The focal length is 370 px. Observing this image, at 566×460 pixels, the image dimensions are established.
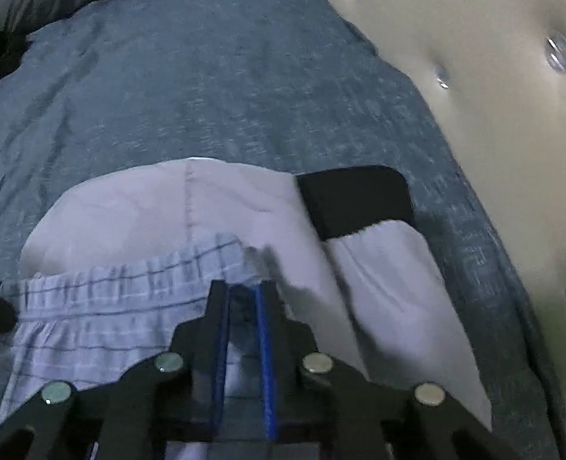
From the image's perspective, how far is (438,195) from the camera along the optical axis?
25.3 cm

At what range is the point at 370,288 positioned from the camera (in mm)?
133

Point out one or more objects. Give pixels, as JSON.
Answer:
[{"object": "headboard", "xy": [540, 28]}]

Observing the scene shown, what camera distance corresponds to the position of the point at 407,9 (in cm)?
25.6

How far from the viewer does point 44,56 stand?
21.56 inches

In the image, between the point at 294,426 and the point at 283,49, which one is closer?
the point at 294,426

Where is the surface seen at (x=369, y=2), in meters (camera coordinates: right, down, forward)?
(0.096, -0.232, 0.320)

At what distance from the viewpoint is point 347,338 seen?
0.120m

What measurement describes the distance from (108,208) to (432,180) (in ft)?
0.731

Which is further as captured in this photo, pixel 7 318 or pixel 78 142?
pixel 78 142

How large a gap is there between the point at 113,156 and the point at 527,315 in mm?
415

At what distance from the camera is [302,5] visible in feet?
1.397

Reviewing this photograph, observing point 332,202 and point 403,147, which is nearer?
point 332,202

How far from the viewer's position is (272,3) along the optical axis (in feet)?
1.448

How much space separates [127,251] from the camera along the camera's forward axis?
0.155 m

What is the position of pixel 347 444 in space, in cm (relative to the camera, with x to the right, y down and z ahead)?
(1.2, 3.9, 5.7)

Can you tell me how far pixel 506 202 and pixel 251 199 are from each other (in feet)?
0.590

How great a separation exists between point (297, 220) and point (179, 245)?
50 millimetres
